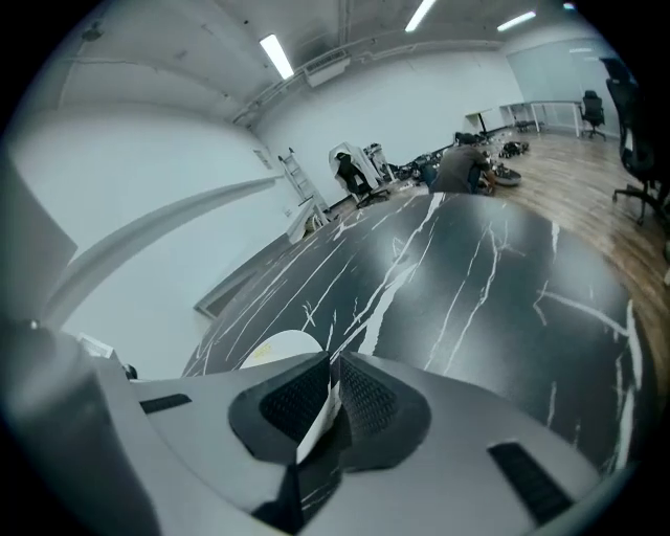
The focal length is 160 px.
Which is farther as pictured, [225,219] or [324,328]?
[225,219]

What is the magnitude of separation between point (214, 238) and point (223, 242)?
11.1 centimetres

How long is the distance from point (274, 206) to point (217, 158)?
1.321m

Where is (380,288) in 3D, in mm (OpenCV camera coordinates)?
(53, 21, 183)

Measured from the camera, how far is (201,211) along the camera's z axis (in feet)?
4.252

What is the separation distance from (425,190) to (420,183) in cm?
40.3

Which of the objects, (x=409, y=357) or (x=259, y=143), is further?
(x=259, y=143)

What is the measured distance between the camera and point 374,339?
141mm

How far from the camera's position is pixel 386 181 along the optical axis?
10.172 ft

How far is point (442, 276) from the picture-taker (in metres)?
0.146

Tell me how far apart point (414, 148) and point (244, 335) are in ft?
16.069

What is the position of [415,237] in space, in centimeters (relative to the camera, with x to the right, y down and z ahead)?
(11.5, -4.9, 21.4)

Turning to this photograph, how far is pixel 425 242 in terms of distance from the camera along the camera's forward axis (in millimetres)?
195

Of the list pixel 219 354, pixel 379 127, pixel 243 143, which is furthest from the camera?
pixel 379 127

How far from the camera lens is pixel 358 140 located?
3.224 meters

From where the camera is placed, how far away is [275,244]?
26.37 inches

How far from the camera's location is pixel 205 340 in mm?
368
